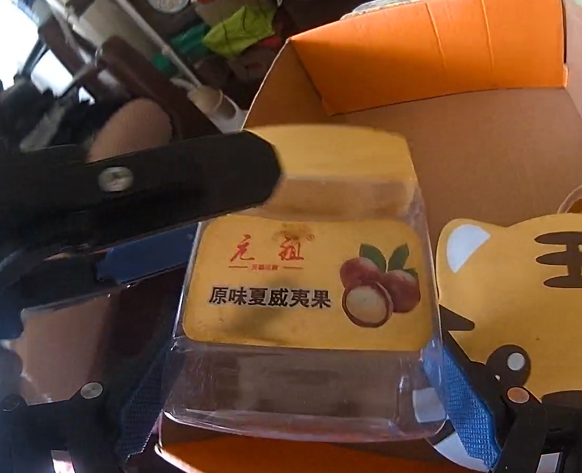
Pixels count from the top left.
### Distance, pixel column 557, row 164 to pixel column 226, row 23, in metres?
Roughly 1.186 metres in a straight line.

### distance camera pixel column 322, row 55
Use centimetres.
Maybe 23.8 centimetres.

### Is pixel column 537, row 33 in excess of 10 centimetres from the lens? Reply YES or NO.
YES

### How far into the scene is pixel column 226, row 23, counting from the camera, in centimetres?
Roughly 99.4 centimetres from the viewpoint.

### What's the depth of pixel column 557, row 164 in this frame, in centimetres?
Maybe 16.6 centimetres.

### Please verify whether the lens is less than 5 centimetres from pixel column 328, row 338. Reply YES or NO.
NO

